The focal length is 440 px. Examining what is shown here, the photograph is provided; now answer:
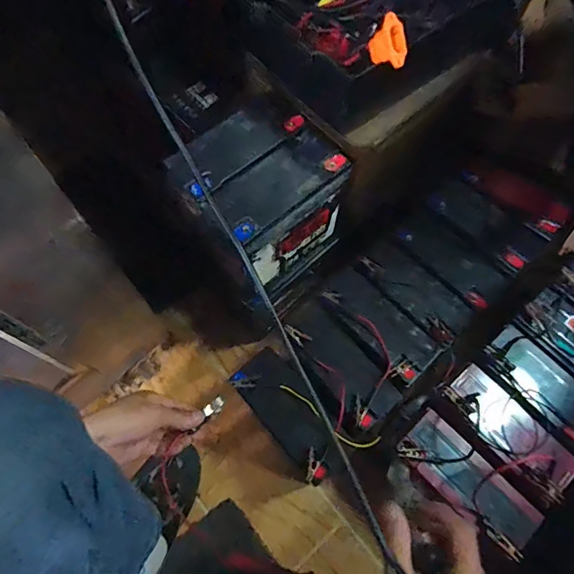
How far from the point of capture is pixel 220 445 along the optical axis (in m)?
0.72

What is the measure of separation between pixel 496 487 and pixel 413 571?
9.51 inches

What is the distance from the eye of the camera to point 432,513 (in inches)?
14.22

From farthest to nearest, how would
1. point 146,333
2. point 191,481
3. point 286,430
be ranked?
point 146,333
point 191,481
point 286,430

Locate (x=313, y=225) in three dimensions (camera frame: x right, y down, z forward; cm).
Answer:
(3.6, -8.2, 58.6)

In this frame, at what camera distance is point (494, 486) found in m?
0.53

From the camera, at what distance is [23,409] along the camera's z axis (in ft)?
0.84

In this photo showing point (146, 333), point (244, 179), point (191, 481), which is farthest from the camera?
point (146, 333)

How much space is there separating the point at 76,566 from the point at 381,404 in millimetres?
405

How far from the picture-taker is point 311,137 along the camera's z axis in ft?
1.79

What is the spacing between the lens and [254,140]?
1.868 ft

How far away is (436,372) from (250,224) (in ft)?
1.09

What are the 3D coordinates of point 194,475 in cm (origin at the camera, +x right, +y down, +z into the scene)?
(-14.0, 28.4, 66.6)

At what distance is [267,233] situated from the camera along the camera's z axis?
506mm

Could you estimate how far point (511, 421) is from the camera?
1.851 ft

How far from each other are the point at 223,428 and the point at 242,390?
16.3 cm

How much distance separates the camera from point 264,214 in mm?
499

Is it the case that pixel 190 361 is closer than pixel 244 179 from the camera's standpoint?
No

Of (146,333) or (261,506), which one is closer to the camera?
(261,506)

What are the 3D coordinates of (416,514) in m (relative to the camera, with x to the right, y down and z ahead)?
(0.108, 0.190, 0.370)

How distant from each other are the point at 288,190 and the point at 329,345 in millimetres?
237

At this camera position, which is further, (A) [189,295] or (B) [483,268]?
(A) [189,295]

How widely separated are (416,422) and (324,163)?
0.35 metres
